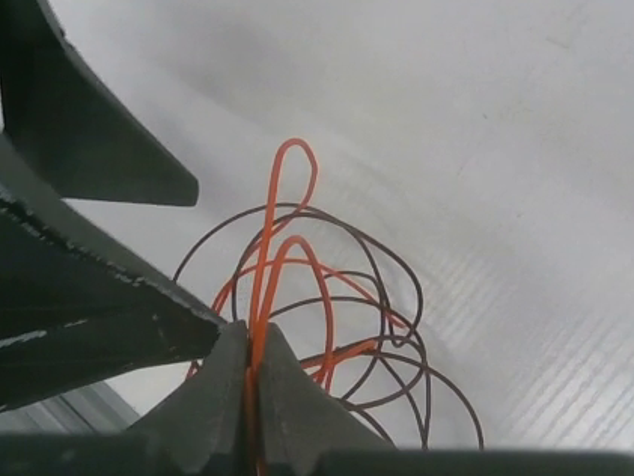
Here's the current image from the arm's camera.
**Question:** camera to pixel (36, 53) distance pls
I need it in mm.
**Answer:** Around 206 millimeters.

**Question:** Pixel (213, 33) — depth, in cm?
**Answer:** The camera is 33.5 centimeters from pixel (213, 33).

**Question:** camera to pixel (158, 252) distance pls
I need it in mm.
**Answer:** It's about 322 millimeters away.

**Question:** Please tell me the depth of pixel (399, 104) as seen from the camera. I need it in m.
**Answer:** Its depth is about 0.296 meters.

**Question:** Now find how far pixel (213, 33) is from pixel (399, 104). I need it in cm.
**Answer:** Looks like 11.7 centimeters.

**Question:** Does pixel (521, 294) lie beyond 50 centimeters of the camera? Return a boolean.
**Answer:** false

